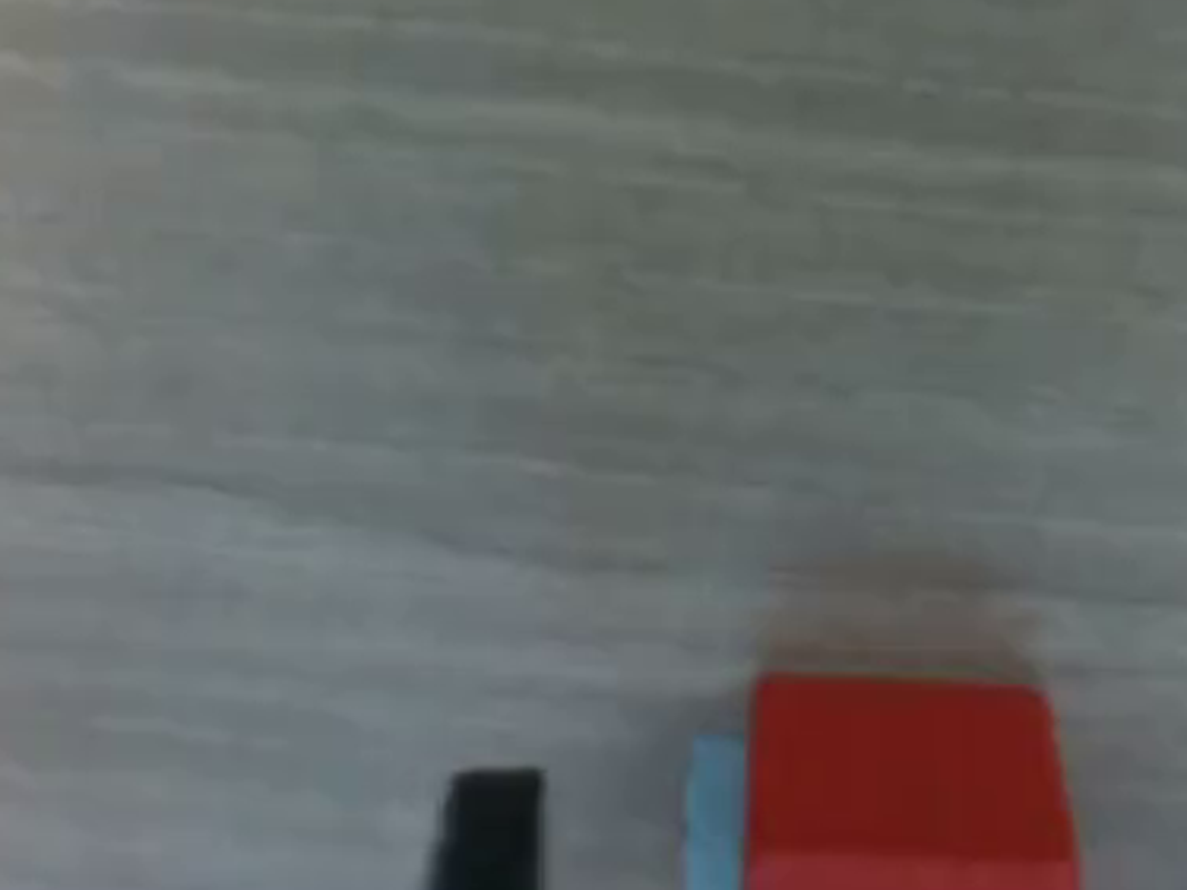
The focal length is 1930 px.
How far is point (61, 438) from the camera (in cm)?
17.2
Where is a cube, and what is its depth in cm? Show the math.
Location: (903, 793)
Edges: (751, 793), (1065, 793)
Size in pixels = 1065 - 751 = 314 px
Actual size ≈ 2.5 cm
Depth = focal length · actual size / size in pixels = 1930 · 2.5 / 314 = 15.4 cm
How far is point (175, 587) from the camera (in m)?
0.175
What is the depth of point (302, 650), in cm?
17.5
